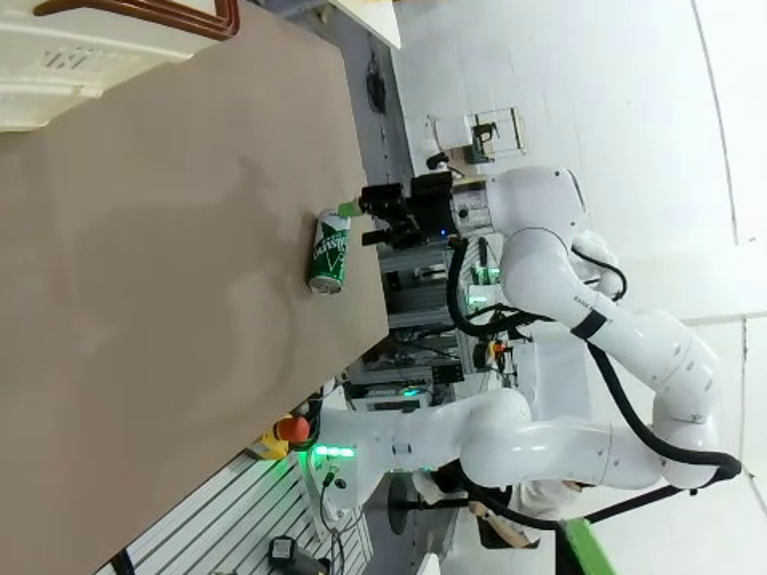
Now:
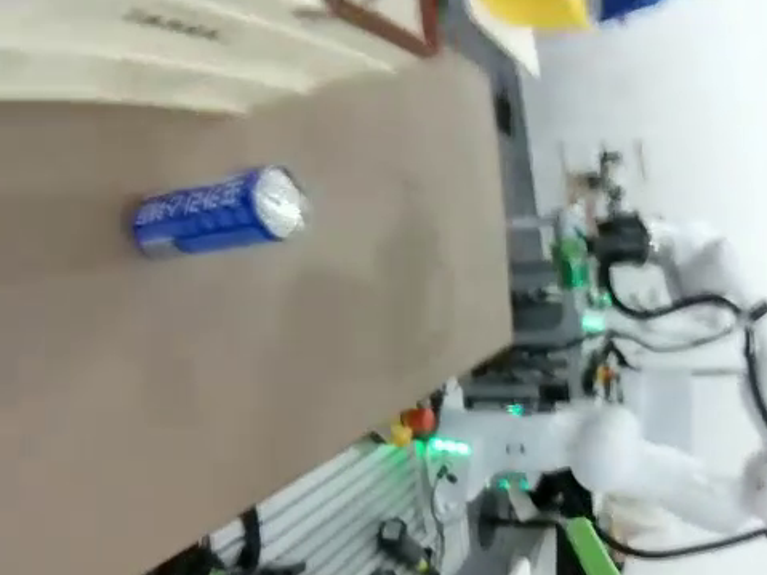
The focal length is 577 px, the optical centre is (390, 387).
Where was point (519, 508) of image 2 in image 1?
[426, 492]
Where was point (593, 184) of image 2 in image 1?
[469, 158]
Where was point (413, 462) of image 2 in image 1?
[297, 472]
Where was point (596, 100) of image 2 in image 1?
[470, 73]
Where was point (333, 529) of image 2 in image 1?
[217, 556]
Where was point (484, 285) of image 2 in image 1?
[351, 278]
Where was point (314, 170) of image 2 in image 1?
[135, 179]
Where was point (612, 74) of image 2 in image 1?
[486, 46]
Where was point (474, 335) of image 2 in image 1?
[344, 332]
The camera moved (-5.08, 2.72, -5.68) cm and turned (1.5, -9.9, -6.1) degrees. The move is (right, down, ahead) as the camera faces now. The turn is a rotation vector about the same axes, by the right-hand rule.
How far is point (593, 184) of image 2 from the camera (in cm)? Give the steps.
Same point in image 1: (469, 158)
Lens distortion: too large to triangulate
Depth ≈ 253.8 cm
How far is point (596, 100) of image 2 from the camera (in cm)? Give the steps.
Same point in image 1: (470, 73)
Lens distortion: too large to triangulate
Depth ≈ 389.3 cm
